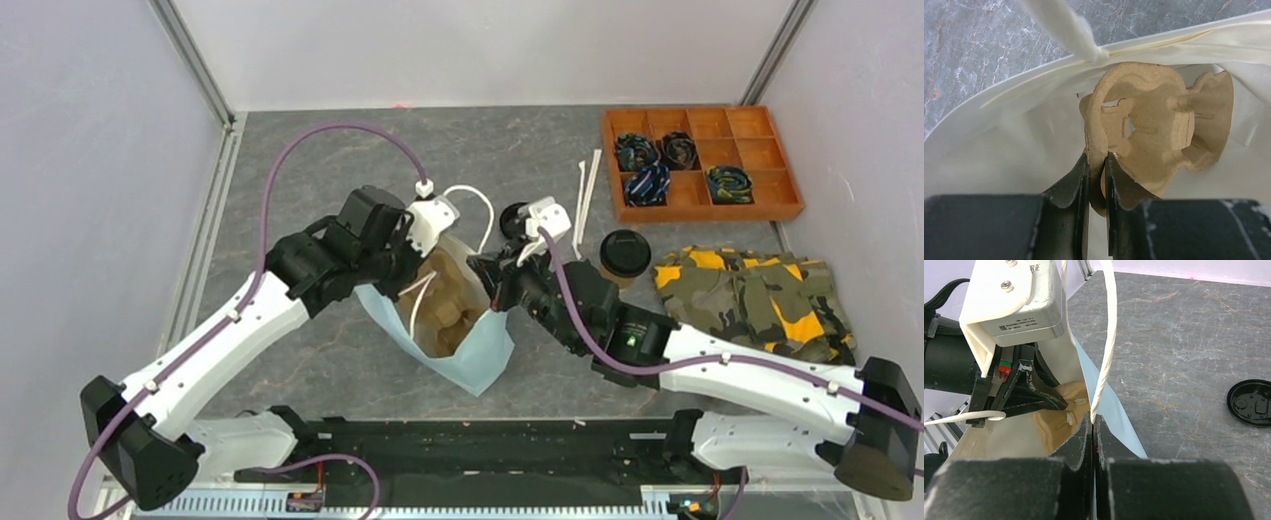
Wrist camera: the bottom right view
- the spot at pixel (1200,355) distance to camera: 0.456m
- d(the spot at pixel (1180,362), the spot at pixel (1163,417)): 0.137m
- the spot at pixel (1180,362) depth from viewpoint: 0.463m
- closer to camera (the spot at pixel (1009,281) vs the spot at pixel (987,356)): the spot at pixel (1009,281)
